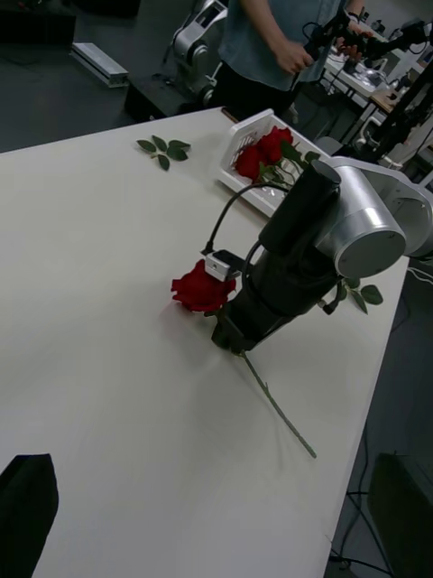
Pixel (248, 5) is how far from the camera?
112.3 centimetres or so.
Give me the range from the camera to pixel (133, 431).
It's 40.2 centimetres away.
Depth reading at pixel (37, 445)?
35.3 centimetres, roughly.
Is the separation between pixel (37, 199) and the camera under 20 centimetres? Return a boolean.
False
